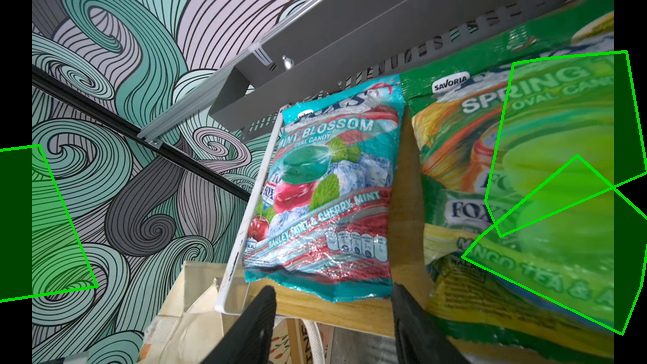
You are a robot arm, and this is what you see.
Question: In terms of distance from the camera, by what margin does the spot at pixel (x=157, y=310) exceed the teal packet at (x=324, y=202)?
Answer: approximately 48.1 cm

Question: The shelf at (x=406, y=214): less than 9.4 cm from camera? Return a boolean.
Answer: false

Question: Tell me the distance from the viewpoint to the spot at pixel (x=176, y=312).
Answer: approximately 30.3 cm

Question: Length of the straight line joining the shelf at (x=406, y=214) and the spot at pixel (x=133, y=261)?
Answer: approximately 78.1 cm

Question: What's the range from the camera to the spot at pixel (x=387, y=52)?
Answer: approximately 18.6 cm

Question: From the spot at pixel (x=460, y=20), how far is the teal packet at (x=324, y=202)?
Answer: approximately 16.9 cm

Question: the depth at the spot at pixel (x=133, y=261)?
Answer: approximately 58.0 cm

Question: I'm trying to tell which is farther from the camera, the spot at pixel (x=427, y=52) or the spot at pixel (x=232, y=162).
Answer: the spot at pixel (x=232, y=162)

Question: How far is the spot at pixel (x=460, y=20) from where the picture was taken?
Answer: approximately 15.9 cm

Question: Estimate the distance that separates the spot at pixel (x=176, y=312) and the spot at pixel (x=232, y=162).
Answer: approximately 49.2 cm

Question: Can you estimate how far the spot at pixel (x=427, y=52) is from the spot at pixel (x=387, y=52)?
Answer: approximately 3.5 cm

